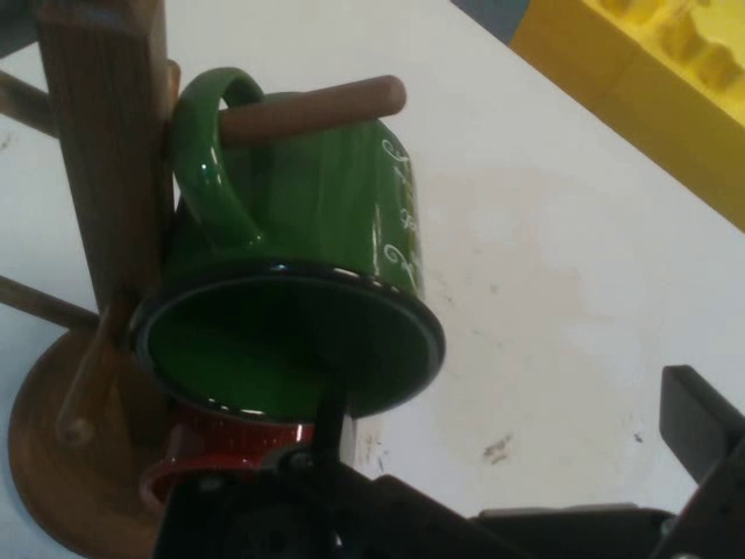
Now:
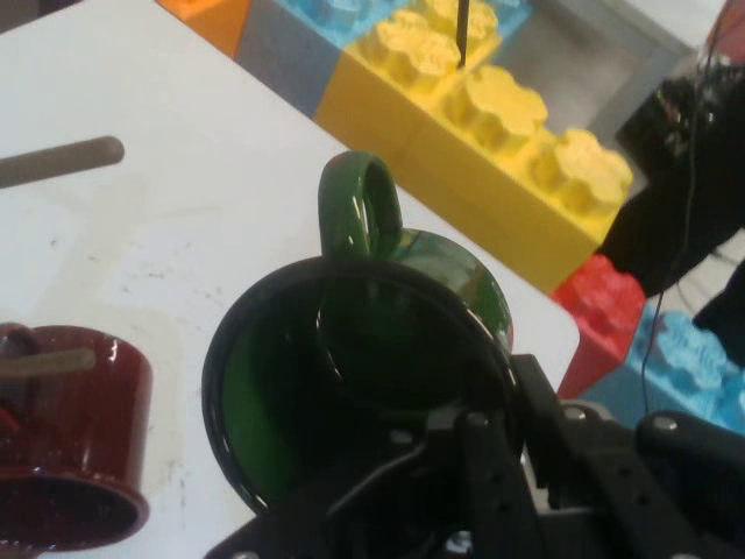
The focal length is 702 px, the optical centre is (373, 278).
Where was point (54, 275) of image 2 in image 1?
hidden
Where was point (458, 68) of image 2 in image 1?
out of view
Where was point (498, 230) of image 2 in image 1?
[715, 183]
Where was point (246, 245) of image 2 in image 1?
[446, 198]
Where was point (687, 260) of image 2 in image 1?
out of view
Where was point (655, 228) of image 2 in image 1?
out of view
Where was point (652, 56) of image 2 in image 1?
out of view
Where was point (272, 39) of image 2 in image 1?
out of view
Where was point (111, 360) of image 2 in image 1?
hidden
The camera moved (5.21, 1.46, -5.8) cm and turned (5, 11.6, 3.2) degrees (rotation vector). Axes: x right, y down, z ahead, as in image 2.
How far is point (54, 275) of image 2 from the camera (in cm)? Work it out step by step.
In image 1: hidden, so can't triangulate
Estimated depth ≈ 51.3 cm
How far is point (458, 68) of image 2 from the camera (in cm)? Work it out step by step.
In image 1: out of view, so can't triangulate
Estimated depth ≈ 104.4 cm
